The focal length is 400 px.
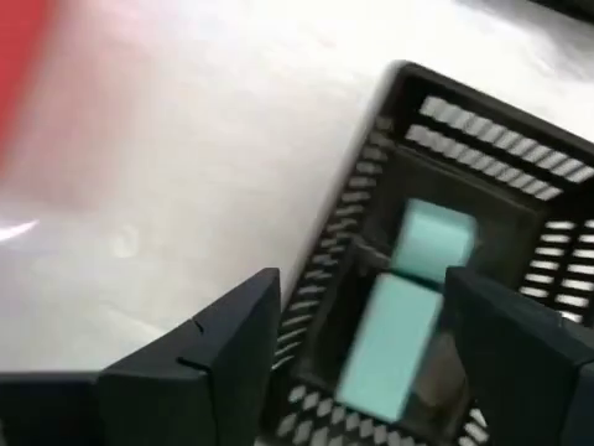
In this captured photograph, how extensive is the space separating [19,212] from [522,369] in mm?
242

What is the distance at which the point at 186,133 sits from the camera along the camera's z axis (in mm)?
218

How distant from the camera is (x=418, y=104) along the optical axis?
168 millimetres

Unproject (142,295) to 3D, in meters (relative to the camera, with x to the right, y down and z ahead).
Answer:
(-0.077, 0.037, 0.211)

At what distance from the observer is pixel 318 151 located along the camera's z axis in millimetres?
210

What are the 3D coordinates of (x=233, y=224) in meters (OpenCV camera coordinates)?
(-0.032, 0.001, 0.210)

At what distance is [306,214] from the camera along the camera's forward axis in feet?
0.679

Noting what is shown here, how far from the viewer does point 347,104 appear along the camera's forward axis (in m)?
0.211

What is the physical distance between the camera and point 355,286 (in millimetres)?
198

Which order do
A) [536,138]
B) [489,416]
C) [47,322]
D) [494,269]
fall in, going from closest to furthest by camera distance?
[489,416] < [536,138] < [494,269] < [47,322]

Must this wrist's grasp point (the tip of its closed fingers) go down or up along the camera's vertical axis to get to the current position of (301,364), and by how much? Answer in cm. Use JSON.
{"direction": "down", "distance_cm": 4.9}

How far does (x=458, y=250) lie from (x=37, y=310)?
0.211 metres

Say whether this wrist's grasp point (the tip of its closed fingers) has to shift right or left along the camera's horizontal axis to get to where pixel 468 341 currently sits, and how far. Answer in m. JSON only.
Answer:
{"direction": "right", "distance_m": 0.019}

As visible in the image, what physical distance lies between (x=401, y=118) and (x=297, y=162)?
0.193 feet

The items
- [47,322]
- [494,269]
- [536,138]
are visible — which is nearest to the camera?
[536,138]

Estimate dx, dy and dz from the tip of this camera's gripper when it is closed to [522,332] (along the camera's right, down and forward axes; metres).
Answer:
(0.020, 0.002, -0.039)

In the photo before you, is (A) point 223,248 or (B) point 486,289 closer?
(B) point 486,289

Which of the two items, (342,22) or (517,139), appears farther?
(342,22)

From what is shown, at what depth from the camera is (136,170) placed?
0.219 m

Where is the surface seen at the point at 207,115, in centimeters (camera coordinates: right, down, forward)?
(-4.7, -5.7, 21.8)

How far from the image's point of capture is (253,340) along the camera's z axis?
0.078 meters

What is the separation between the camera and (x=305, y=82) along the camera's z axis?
0.215 m

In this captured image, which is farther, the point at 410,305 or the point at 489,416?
the point at 410,305

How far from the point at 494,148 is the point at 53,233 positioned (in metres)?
0.222

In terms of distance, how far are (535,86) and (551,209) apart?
0.069 meters

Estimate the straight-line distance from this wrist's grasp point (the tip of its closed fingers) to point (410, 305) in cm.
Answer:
7.4

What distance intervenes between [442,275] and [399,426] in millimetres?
73
